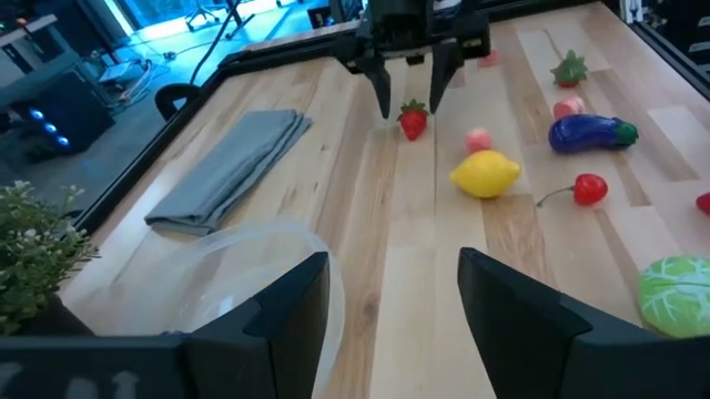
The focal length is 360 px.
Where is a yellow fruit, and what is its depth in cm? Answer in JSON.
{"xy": [486, 172], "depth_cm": 32.6}
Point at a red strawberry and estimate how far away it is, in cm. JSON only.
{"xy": [413, 118], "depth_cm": 43.4}
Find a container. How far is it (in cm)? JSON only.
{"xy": [201, 282], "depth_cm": 36.3}
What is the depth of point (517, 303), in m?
0.072
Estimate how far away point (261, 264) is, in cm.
36.0
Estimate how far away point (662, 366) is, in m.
0.042
